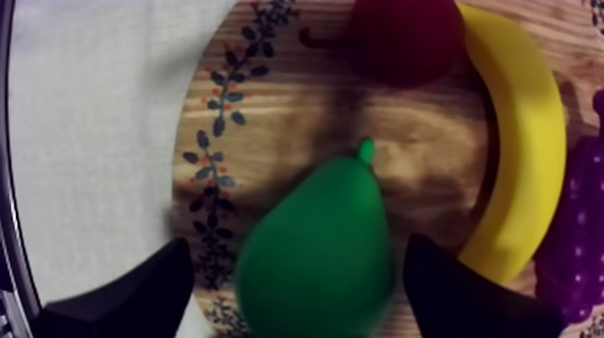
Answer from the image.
The nearer to the camera, of the banana at pixel [526, 135] and the round wooden board at pixel [423, 153], is the banana.
The spot at [520, 107] sits 12.3 cm from the camera.
The spot at [13, 191] is farther from the camera than the green pear at pixel [315, 253] by 5.8 cm.
The spot at [302, 247] has a depth from the camera of 11.2 cm.
